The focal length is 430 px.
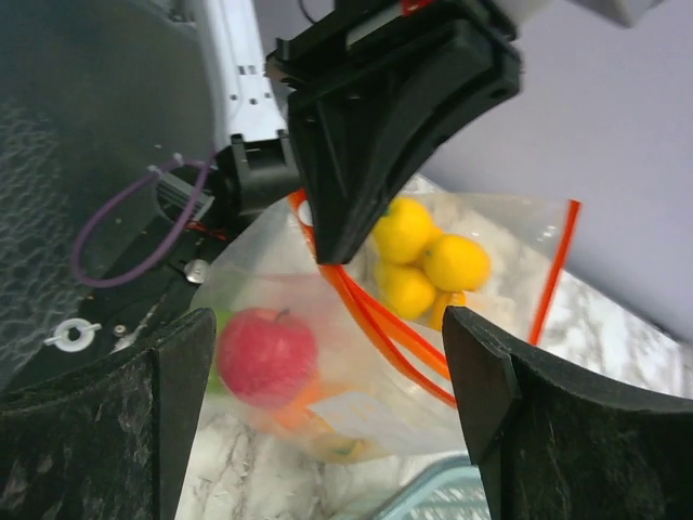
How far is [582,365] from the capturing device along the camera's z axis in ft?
2.11

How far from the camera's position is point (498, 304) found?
46.3 cm

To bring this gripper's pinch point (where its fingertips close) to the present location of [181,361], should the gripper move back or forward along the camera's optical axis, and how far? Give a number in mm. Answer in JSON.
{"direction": "back", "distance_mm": 33}

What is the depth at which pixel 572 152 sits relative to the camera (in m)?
0.59

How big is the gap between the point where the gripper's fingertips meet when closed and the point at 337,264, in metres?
0.07

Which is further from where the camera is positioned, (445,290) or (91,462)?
(445,290)

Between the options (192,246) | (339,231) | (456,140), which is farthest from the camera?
(456,140)

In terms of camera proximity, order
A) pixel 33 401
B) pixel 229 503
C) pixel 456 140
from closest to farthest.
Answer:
1. pixel 33 401
2. pixel 229 503
3. pixel 456 140

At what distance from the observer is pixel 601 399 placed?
0.07 m

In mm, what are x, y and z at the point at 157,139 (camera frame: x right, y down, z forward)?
(-243, -156, 538)

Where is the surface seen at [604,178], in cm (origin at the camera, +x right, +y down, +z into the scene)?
(36.7, -12.0, 60.5)

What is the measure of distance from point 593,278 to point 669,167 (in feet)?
0.83

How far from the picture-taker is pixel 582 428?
0.209ft

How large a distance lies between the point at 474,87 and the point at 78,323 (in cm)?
41.8

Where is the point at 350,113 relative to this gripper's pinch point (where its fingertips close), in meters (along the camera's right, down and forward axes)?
(0.008, -0.086, 0.044)

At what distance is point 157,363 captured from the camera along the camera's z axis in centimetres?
10.1

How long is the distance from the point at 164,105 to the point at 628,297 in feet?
2.69

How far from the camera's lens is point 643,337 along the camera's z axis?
72.8 cm

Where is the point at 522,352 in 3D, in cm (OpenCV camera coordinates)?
(4.0, 2.1, 9.7)

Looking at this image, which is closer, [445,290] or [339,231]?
[339,231]

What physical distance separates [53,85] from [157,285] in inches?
11.61

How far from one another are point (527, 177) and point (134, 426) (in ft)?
2.20

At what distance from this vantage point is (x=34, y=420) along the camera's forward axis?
2.41 inches

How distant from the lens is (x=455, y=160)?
68.4 centimetres

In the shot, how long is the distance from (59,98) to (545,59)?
598 mm

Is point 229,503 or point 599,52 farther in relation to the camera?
point 599,52

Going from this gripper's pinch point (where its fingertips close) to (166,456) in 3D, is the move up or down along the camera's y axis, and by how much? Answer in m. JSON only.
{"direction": "down", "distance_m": 0.030}
